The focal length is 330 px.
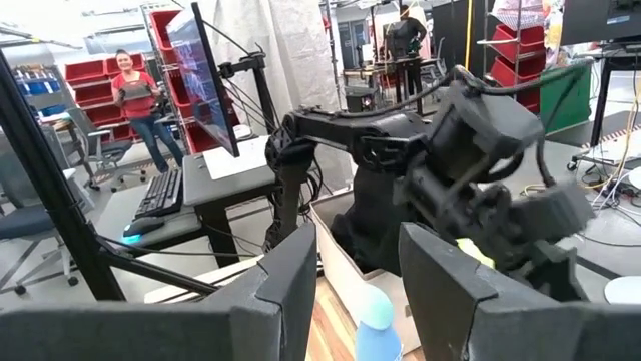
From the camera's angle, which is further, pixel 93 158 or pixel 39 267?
pixel 93 158

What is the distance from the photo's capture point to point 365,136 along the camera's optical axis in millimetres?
383

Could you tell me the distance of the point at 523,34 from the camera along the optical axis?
3.47 meters

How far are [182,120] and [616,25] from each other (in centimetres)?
313.6

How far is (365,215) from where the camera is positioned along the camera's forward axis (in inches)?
19.79

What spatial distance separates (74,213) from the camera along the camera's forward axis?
0.56 m

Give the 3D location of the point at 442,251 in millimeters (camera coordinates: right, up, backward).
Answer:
(29, -17, -80)

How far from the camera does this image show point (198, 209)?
40.72 inches

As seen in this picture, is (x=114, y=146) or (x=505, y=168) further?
(x=114, y=146)

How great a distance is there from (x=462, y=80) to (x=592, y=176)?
10.686ft

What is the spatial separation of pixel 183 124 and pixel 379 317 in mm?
2186

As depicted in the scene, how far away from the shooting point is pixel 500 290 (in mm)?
61

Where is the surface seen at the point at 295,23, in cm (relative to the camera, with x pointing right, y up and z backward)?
(-20.2, 112.3, -226.4)

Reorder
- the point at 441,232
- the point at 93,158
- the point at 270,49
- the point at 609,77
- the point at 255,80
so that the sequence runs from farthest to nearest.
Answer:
the point at 93,158 → the point at 609,77 → the point at 270,49 → the point at 255,80 → the point at 441,232

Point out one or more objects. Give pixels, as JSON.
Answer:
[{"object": "person", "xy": [135, 95]}]

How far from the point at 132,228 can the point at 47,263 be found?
2665 millimetres

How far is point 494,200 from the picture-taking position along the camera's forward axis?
0.29 metres

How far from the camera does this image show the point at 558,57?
347.1 cm
